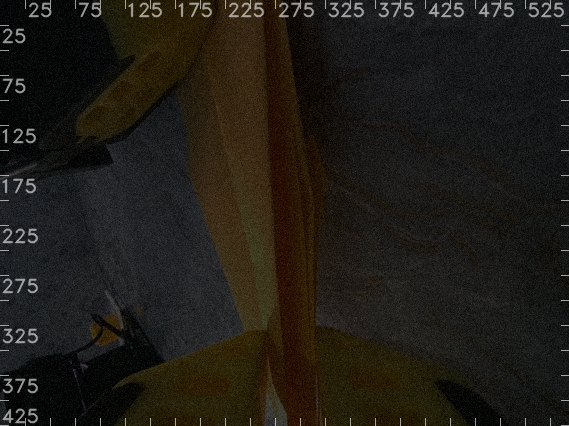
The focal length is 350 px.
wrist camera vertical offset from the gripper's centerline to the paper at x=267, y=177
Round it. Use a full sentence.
In end-effector coordinates, the vertical delta from the gripper's pointing axis to the paper at x=267, y=177 is 4 cm up.

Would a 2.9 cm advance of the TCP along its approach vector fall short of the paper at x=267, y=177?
No

